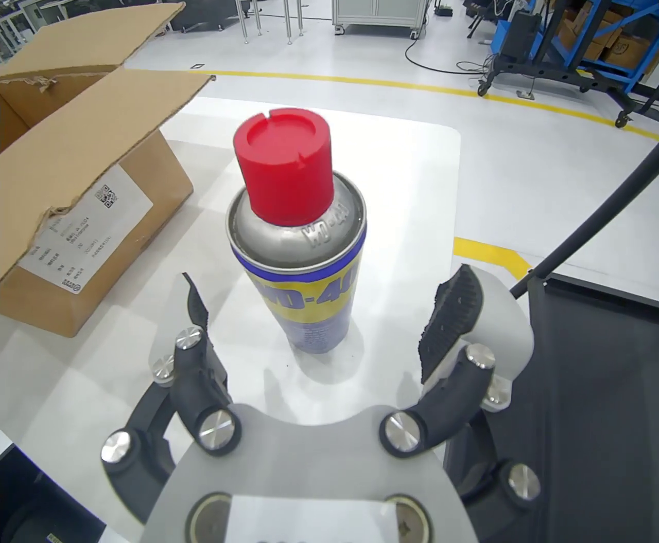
Relative to the camera, point column 341, row 16 is deeper than point column 101, row 197 by two hundred nineteen centimetres.
The distance from the camera to point column 302, row 61 exceeds that to the spray can seen at column 297, row 268 by two hundred thirteen centimetres.
As for point column 70, row 346 and point column 345, row 76, the farther away is point column 345, row 76.
